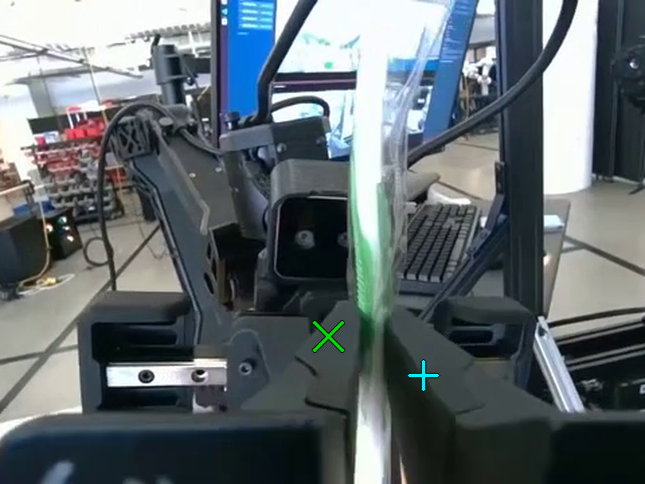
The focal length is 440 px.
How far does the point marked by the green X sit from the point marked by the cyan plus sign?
approx. 22 millimeters
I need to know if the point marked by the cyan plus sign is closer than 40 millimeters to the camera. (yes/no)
no
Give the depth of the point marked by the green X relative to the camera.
approx. 86 millimeters
